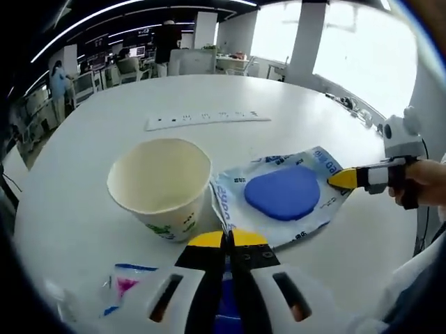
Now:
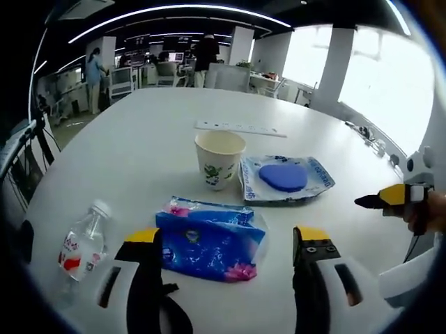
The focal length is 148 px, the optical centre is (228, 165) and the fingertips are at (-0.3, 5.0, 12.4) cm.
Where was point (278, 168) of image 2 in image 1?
[274, 180]
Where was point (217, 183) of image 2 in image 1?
[175, 237]
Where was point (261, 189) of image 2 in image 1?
[253, 225]
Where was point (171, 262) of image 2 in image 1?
out of view
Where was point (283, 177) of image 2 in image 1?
[285, 196]
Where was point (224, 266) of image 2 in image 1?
out of view
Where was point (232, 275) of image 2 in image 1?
out of view
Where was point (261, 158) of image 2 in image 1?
[244, 167]
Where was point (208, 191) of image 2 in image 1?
[167, 242]
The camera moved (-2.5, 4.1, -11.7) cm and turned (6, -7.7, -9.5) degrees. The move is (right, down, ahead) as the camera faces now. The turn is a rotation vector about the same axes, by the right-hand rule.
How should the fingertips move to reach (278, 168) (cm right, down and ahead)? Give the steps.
Match in image 1: (274, 180)
Lens distortion: small
Corrected for the turn = (274, 180) rotated by (-6, 7.7, 9.5) degrees = (293, 207)
Parallax in y = 207 - 168 = 39 px
Pixels from centre = 207 - 165 = 42 px
Depth = (focal length * move down - pixels from centre * move ahead) / parallax = (148 * 4.1 - 42 * (-11.7)) / 39 = (606.8 - (-491.4)) / 39 = 1098.2 / 39 = 28.2 cm
Right of the camera: about 10.0 cm
Down from the camera: about 0.7 cm
From the fingertips = (right, down, depth) - fingertips = (10.0, 0.7, 28.2) - (-0.3, 5.0, 12.4) = (10.3, -4.3, 15.8) cm
Between the fingers? no
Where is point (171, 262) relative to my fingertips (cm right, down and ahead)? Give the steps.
Match in image 1: out of view, so can't triangulate
Depth by eye: about 13.4 cm
Right of the camera: about -6.5 cm
Down from the camera: about 11.3 cm
From the fingertips = (right, down, depth) - fingertips = (-6.5, 11.3, 13.4) - (-0.3, 5.0, 12.4) = (-6.2, 6.3, 1.0) cm
Between the fingers? no
